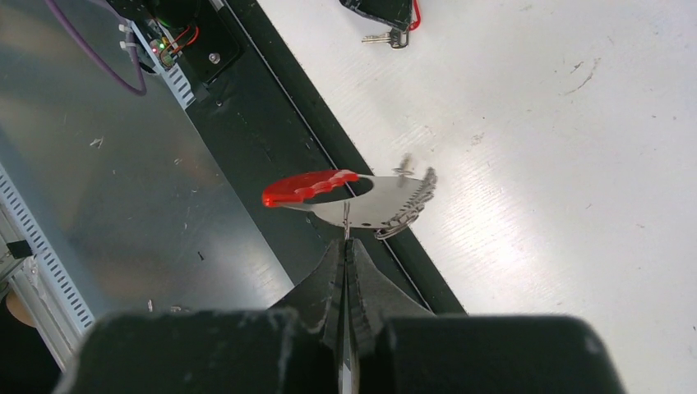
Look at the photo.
(1) I'd like the distance from the camera to the spot at x=314, y=145. Roughly is fine. Reply in plain English.
Solution: Close to 0.43 m.
(2) How far off is the spot at x=508, y=196 from whoever took this picture? Roughly is fine. Reply in plain English.
Solution: Maybe 0.38 m.
(3) If I drew a straight line from the spot at x=7, y=158 to the spot at x=369, y=253, how long would it be? Roughly is fine. Reply in plain English.
Solution: Straight line: 0.61 m.
(4) Please report the distance between the lens and the spot at x=369, y=253. Roughly is fine. Reply in plain English.
Solution: 0.43 m or so.
(5) How long would a straight line from the spot at x=314, y=145 to the spot at x=643, y=18 be? Roughly is fine. Reply in plain English.
Solution: Roughly 0.35 m.
(6) Report the point-to-point distance between the spot at x=275, y=240 and the spot at x=508, y=196. Roughly is fine. Reply in plain English.
Solution: It comes to 0.28 m.
(7) What's the front-to-back distance from the spot at x=275, y=240 to the spot at x=7, y=158, relative to the camera? Roughly is fine. Reply in plain English.
Solution: 0.11 m.
(8) Is the spot at x=643, y=18 less than 0.2 m out from the lens?
Solution: No
